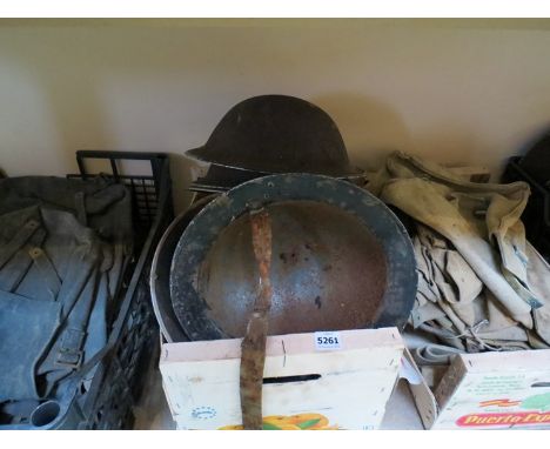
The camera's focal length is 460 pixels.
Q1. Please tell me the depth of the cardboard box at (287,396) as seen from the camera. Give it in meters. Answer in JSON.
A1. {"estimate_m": 0.550}

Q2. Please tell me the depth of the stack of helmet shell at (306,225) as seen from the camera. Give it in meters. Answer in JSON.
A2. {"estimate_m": 0.590}

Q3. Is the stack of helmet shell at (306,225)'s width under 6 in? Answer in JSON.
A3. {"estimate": false}

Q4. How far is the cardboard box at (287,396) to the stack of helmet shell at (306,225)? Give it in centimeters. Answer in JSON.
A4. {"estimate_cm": 21.1}

